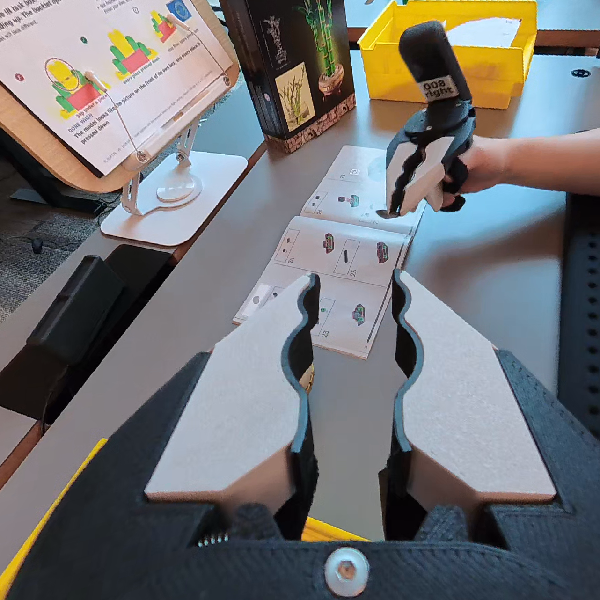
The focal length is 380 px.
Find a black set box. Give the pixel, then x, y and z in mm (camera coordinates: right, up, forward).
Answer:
(283,31), at (-16, 391, 572)

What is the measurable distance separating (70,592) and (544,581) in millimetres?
64

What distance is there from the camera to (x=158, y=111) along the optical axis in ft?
1.67

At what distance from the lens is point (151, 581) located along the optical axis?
2.06 inches

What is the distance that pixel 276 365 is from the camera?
92mm

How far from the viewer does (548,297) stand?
40.0 centimetres

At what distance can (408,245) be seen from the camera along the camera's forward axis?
490 mm

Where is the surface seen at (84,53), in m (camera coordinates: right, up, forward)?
(-0.224, 0.264, 0.455)

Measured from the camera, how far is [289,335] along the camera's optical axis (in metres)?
0.10

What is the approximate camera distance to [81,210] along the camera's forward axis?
80.18 inches

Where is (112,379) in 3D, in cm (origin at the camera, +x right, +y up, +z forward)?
(-20.8, -9.2, 47.1)

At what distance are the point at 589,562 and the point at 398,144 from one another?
430mm

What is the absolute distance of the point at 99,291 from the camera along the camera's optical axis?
51.8cm

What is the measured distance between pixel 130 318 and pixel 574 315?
0.54m

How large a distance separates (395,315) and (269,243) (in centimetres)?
43.6

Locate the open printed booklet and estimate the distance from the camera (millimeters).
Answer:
[337,249], 510 millimeters
